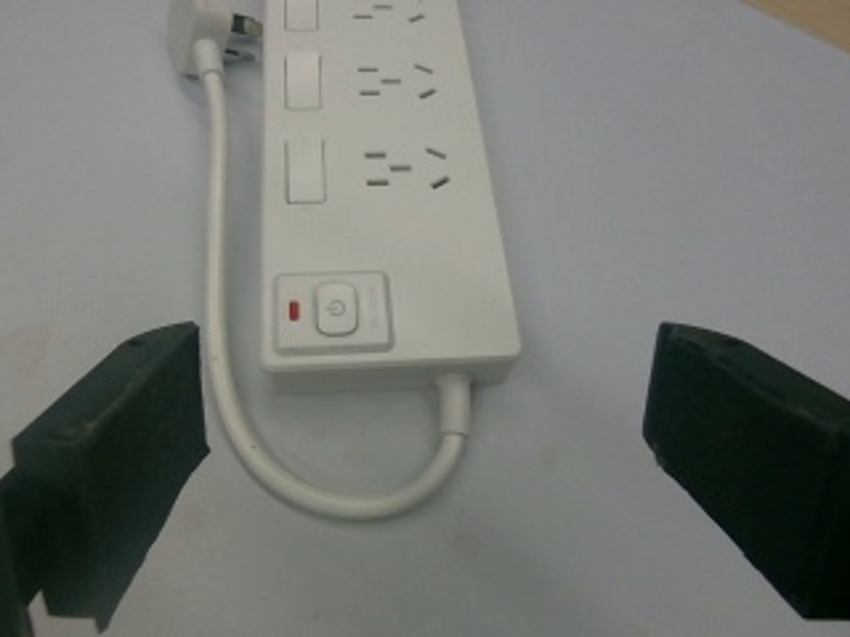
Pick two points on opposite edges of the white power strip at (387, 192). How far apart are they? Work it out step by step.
True span ≈ 8.3 cm
Edges: (264, 196), (490, 189)
Apparent span = √((490 − 264)² + (196 − 189)²) = 226 px
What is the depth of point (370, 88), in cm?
23.1
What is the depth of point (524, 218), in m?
0.24
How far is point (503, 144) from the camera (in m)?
0.26
